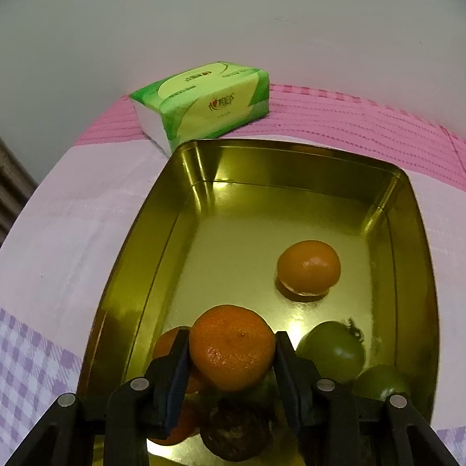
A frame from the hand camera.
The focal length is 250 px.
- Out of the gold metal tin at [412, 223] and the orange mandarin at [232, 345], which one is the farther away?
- The gold metal tin.
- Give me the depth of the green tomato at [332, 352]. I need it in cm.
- 11.3 cm.
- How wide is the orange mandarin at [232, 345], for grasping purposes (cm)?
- 3.6 cm.
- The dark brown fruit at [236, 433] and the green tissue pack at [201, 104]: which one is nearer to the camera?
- The dark brown fruit.
